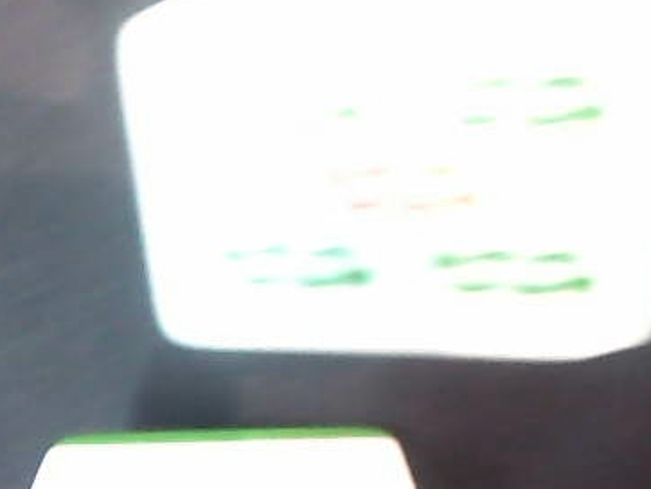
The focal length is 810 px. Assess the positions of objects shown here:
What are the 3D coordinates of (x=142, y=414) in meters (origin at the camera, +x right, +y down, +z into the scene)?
(-0.025, 0.023, 0.109)

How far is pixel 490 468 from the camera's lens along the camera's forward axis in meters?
0.105

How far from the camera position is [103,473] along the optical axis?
93mm

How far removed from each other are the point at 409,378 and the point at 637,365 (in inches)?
1.06

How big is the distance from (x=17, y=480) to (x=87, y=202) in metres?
0.045

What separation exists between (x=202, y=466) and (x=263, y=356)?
16 millimetres

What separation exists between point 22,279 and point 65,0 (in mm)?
36

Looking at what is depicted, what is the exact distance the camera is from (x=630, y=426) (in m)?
0.100

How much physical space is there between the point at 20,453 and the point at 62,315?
0.024 metres

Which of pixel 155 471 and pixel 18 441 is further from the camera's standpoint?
pixel 18 441

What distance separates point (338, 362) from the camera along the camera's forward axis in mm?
102

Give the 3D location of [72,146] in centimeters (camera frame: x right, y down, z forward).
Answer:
(-3.0, -1.2, 9.7)

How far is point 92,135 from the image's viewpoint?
0.096 metres

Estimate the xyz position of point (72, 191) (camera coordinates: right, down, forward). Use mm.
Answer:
(-31, -6, 99)

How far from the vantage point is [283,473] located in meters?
0.093

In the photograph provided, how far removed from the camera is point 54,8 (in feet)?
0.302

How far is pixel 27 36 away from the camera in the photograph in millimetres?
94

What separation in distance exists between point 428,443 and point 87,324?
0.047m

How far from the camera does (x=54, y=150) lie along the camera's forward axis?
0.321ft
